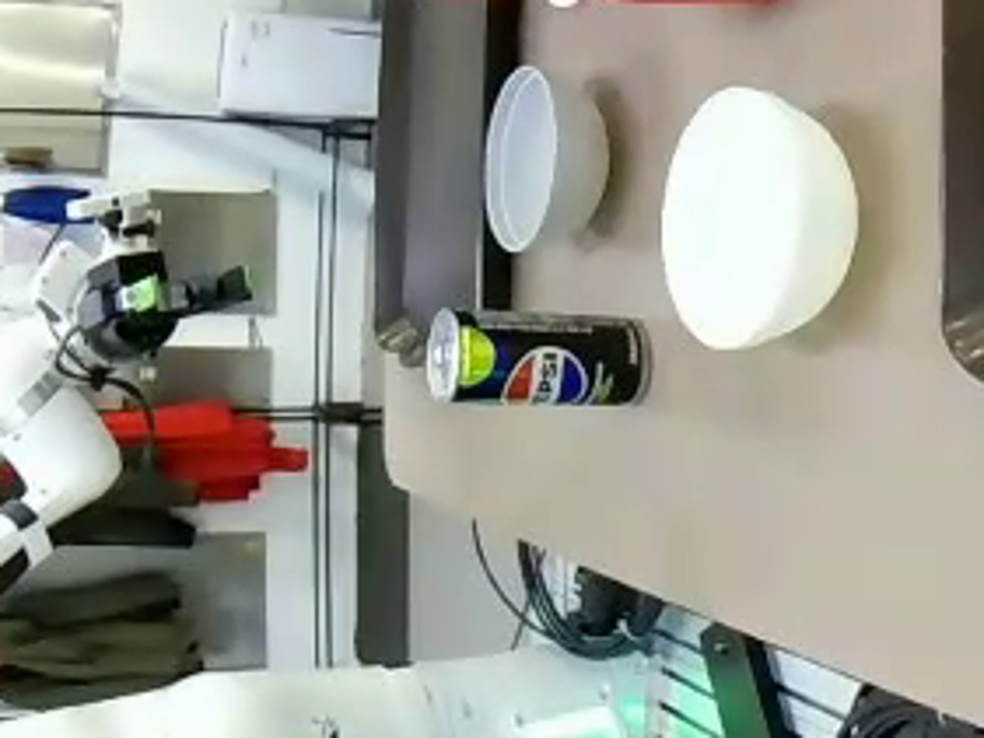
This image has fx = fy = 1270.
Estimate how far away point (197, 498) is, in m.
4.00
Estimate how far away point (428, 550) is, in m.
4.15
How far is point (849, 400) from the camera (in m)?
0.55
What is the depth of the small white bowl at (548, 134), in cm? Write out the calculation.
Physical size ≈ 9.7 cm
Edge pixels: (546, 75), (546, 239)
Size in the image = 239 − 75 = 164 px
Depth = focal length × physical size / size in the image = 1270 × 9.7 / 164 = 75.1 cm
